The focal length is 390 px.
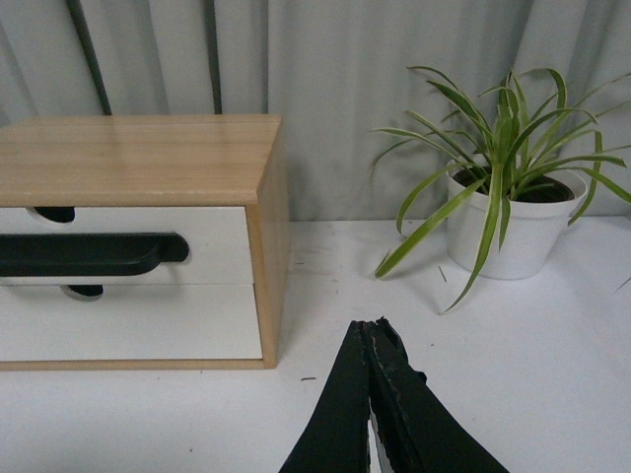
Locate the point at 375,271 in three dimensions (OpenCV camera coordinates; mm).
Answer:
(86, 44, 574)

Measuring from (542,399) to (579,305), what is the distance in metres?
0.179

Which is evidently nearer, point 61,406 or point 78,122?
point 61,406

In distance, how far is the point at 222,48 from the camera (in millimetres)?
523

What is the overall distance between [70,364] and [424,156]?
1.806 ft

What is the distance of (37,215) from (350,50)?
425mm

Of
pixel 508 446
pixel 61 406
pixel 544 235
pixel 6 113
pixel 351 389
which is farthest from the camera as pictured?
pixel 6 113

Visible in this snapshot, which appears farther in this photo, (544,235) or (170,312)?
(544,235)

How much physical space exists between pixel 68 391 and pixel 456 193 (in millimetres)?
509

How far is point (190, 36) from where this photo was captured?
510 millimetres

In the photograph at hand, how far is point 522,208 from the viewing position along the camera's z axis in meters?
0.475

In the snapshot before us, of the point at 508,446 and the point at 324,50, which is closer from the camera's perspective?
the point at 508,446

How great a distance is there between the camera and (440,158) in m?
0.622

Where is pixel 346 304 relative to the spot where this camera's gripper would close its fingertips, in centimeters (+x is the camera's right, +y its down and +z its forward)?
(3.2, 6.0, 41.4)

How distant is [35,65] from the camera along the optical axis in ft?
1.713

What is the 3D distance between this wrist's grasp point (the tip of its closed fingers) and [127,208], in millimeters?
274

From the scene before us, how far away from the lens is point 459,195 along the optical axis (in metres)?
0.485

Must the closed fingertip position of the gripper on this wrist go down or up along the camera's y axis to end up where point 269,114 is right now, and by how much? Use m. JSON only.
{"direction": "up", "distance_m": 0.195}

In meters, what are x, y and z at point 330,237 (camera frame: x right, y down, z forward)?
(0.024, -0.005, 0.654)

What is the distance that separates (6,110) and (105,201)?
16.10 inches

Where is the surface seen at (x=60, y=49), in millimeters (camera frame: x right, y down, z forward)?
(-339, -254, 515)

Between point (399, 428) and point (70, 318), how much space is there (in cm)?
40.3

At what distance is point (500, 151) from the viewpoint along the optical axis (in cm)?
50.0

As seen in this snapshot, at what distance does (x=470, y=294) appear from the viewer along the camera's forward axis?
20.85 inches

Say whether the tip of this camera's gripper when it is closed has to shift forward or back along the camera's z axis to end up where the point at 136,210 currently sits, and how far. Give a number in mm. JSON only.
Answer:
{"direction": "forward", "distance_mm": 217}

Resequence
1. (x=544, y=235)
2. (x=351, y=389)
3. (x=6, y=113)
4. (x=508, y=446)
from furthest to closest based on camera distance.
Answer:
1. (x=6, y=113)
2. (x=544, y=235)
3. (x=508, y=446)
4. (x=351, y=389)

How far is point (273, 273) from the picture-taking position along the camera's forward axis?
15.83 inches
